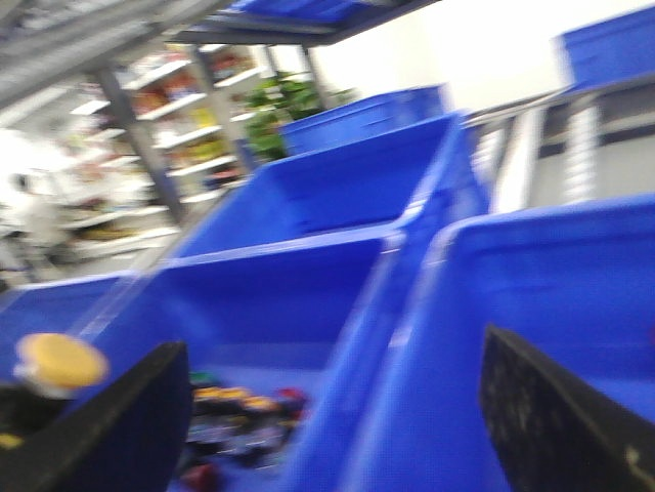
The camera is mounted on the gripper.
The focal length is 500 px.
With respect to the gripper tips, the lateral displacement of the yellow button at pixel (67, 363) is 13.1 cm to the left.
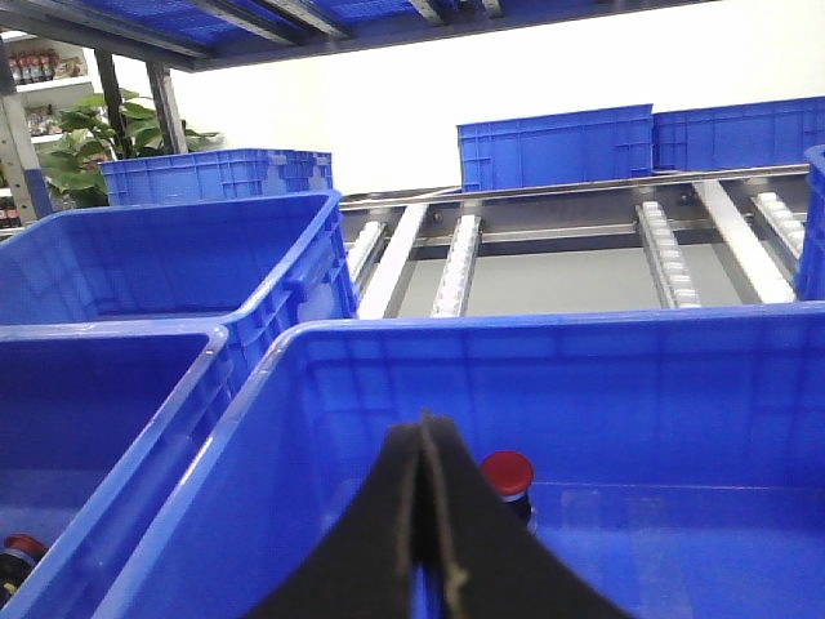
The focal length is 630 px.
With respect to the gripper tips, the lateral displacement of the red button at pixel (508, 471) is 6.6 cm to the right.
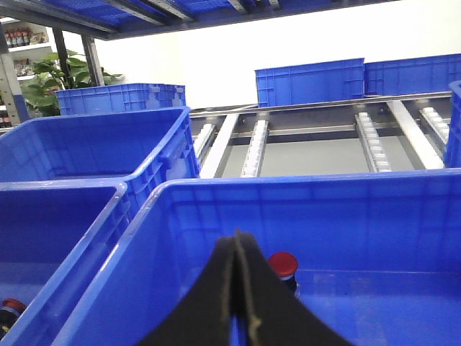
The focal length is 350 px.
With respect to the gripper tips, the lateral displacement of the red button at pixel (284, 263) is 6.6 cm to the right.
